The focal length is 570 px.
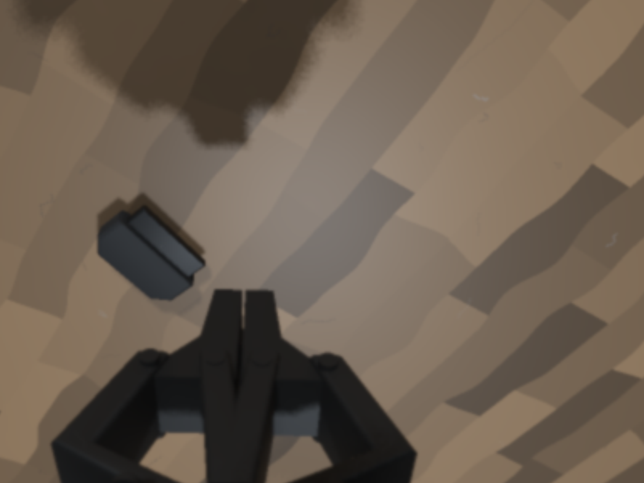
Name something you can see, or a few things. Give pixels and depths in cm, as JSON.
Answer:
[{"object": "plug", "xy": [148, 254], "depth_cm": 20.8}]

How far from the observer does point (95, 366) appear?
250mm

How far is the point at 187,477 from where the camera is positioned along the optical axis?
0.298m

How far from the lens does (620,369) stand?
0.920ft

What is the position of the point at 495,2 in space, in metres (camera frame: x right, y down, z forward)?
(0.053, -0.074, 0.181)

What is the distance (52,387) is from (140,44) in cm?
16.6

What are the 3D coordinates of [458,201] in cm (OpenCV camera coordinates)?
(5.0, -1.5, 22.1)

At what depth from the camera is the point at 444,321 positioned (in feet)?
0.833

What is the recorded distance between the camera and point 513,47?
0.623 feet

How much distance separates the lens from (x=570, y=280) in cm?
24.8

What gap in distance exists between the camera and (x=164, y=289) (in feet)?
0.715

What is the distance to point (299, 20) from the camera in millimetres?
177
